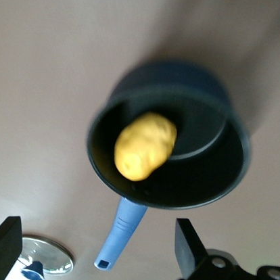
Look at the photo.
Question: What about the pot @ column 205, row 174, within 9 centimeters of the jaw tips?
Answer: No

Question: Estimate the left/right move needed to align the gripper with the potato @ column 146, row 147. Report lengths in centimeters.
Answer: Right 4.5 centimeters

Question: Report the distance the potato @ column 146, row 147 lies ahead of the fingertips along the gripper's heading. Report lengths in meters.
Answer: 0.144 meters

